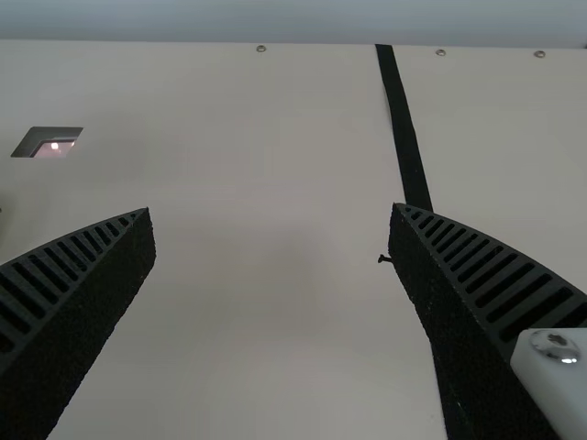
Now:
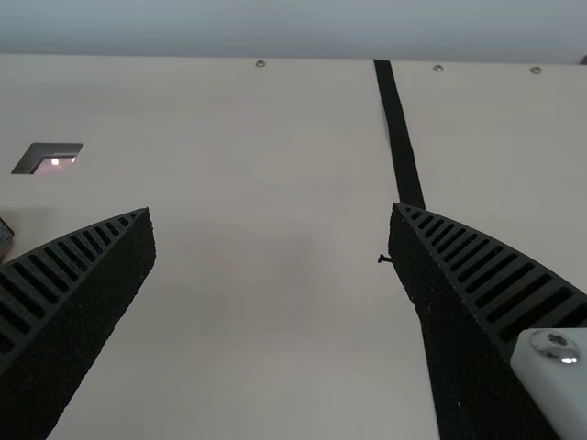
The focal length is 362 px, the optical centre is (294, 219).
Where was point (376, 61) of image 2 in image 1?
[378, 46]
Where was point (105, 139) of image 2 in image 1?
[105, 124]
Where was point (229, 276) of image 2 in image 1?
[231, 259]
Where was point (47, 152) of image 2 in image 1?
[46, 136]
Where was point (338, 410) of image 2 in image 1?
[342, 391]
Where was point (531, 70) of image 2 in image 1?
[535, 54]
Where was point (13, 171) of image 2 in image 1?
[12, 155]
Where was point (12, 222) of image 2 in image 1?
[9, 207]
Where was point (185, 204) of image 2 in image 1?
[186, 189]
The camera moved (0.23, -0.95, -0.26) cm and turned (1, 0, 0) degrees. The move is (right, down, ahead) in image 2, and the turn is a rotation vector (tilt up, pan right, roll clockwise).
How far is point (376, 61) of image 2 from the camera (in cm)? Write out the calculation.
In image 1: (378, 46)
Lens distortion: small
Without the rotation = (378, 46) rotated by (-1, 0, 0) degrees = (377, 54)
Parallax in y = 54 − 61 = -7 px, too small to triangulate
Depth by eye ≈ 52.7 cm
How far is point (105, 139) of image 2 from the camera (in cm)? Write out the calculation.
In image 1: (105, 124)
Lens distortion: small
Without the rotation = (105, 124) rotated by (-1, 0, 0) degrees = (106, 131)
Parallax in y = 131 − 139 = -8 px, too small to triangulate
Depth by eye ≈ 42.5 cm
